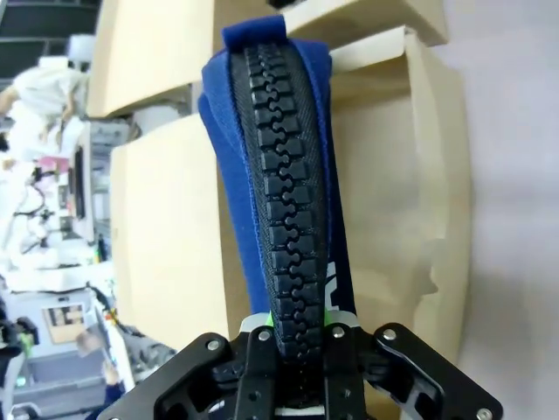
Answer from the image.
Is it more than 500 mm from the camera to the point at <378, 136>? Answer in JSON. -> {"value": false}
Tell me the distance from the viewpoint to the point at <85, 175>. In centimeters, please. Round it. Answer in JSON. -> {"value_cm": 137}
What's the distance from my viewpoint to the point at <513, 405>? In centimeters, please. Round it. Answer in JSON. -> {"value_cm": 16}
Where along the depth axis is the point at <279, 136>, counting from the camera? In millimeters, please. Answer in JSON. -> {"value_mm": 85}
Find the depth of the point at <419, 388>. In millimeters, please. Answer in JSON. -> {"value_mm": 85}
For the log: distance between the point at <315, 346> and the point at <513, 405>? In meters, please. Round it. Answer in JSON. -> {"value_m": 0.21}
